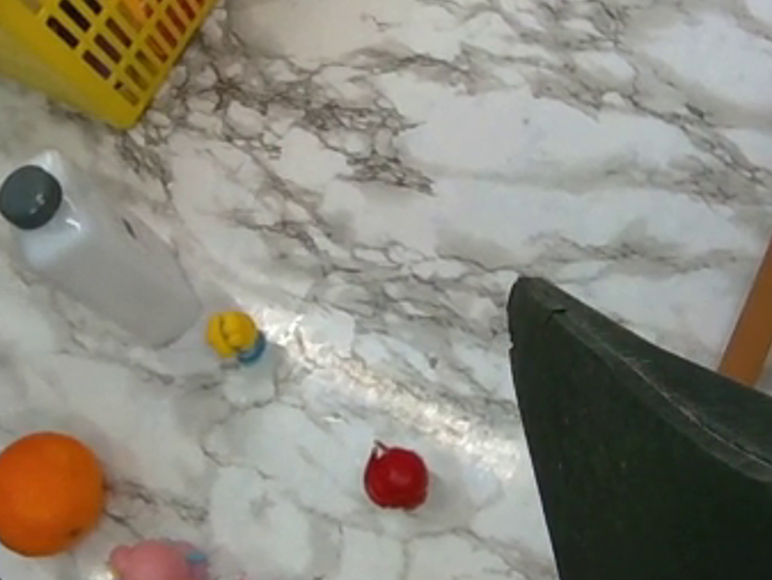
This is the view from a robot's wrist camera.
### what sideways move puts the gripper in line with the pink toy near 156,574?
0.067 m to the left, roughly.

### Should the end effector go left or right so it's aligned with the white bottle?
Easy: left.

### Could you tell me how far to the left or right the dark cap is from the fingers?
It comes to 0.134 m to the left.

